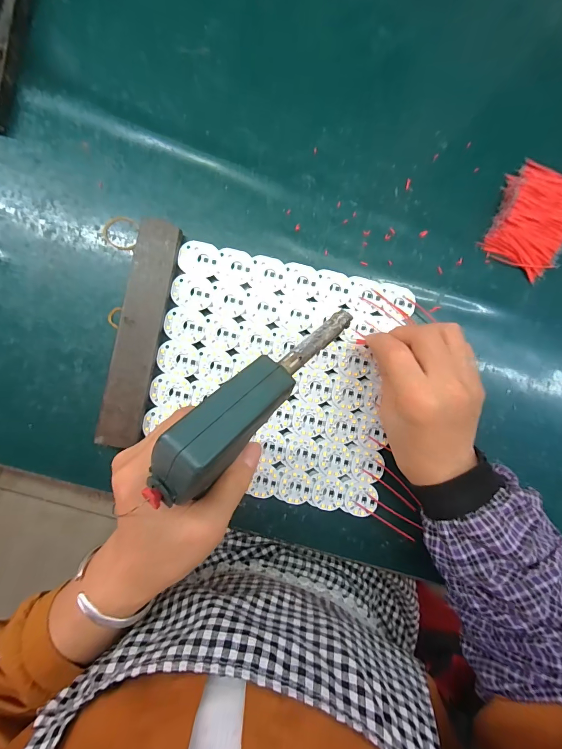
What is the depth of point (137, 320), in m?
0.298
